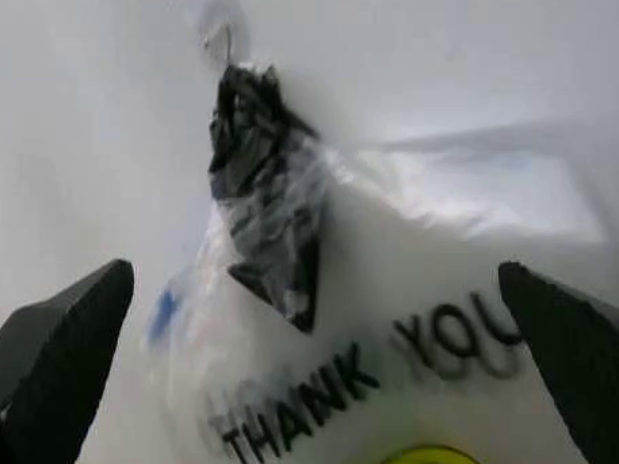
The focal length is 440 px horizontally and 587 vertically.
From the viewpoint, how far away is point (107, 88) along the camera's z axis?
374mm

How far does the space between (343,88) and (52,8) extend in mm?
278

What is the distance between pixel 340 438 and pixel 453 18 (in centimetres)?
20.9

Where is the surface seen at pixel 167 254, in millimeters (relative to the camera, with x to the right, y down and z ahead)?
(-135, 16, 406)

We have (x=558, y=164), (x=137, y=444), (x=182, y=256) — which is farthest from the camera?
(x=137, y=444)

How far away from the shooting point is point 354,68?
0.27m

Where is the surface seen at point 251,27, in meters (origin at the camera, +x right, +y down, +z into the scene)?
(-0.040, -0.101, 0.295)

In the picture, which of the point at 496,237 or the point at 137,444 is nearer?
the point at 496,237

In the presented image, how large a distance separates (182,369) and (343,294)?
0.482 feet

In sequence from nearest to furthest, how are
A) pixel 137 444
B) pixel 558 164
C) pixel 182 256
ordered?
pixel 558 164 < pixel 182 256 < pixel 137 444

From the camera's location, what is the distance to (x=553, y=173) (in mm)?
214

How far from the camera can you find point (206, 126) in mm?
338

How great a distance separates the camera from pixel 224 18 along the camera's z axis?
303 mm

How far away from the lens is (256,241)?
0.948ft

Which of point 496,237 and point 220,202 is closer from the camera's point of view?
point 496,237

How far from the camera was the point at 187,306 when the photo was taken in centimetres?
33.1

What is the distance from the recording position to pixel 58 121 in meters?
0.42

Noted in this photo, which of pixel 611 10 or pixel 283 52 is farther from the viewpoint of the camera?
pixel 283 52

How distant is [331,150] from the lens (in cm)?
26.6

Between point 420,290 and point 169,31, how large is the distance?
0.747 ft

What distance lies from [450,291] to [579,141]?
8.0cm

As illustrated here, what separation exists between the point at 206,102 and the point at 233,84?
58 mm

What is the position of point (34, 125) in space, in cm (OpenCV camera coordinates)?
(-28.8, -8.4, 43.8)
